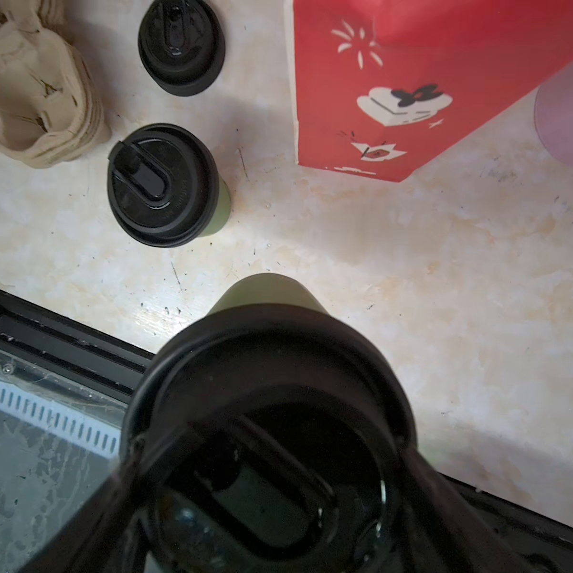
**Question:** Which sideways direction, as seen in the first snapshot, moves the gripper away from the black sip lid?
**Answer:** Right

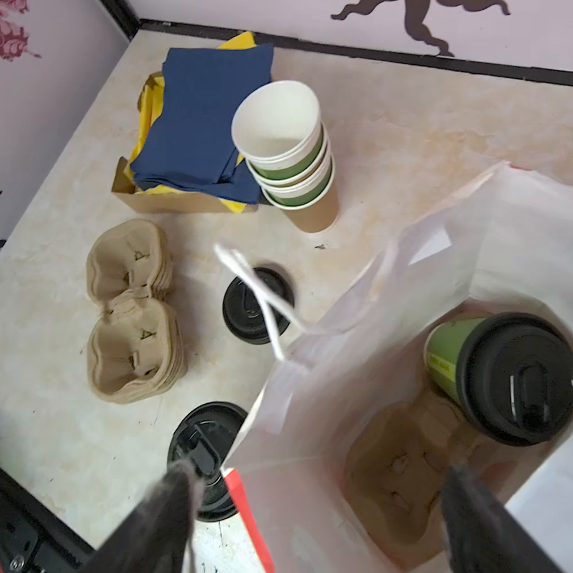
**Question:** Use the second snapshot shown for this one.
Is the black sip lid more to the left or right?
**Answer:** Right

